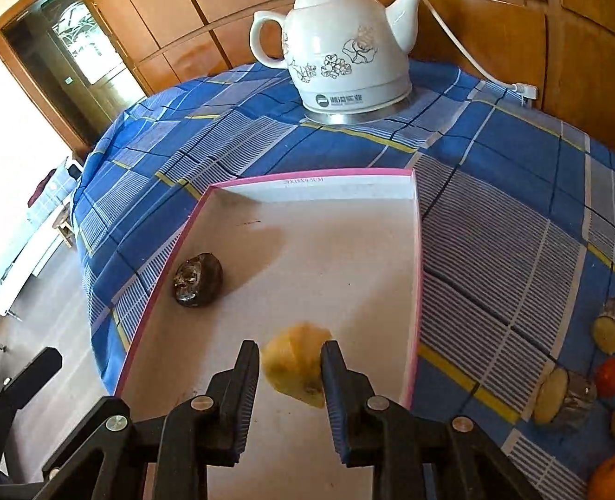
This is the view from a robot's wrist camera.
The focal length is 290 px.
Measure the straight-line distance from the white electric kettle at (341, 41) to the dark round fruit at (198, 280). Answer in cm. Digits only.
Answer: 26
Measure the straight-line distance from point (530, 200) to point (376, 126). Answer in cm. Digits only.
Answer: 18
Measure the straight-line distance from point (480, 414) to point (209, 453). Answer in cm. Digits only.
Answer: 14
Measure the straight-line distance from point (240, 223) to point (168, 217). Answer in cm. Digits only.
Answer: 10
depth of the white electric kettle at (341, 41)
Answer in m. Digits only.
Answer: 0.23
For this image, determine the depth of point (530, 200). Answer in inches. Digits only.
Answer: 7
